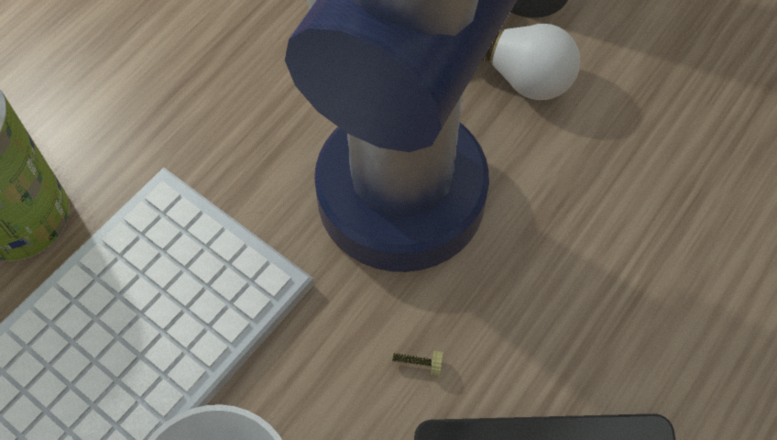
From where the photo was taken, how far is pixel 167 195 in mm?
596

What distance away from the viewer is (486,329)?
571mm

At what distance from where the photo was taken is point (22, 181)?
536 mm

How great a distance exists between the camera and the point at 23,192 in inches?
21.31

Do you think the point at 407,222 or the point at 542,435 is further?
the point at 407,222

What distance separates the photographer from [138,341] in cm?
55.0

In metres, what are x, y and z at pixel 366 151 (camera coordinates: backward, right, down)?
(-0.514, -0.012, -0.038)

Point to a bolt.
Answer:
(424, 361)

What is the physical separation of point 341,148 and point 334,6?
0.181m

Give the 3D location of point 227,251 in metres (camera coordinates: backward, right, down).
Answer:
(-0.577, -0.101, 0.020)

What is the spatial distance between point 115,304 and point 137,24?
0.761 ft

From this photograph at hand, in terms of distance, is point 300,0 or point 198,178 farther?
point 300,0

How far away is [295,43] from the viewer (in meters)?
0.431

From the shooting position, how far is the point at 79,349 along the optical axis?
21.67 inches

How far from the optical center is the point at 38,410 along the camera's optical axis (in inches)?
20.88

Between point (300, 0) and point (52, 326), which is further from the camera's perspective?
point (300, 0)

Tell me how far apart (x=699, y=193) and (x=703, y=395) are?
0.139 m

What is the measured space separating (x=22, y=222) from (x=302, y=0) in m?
0.266
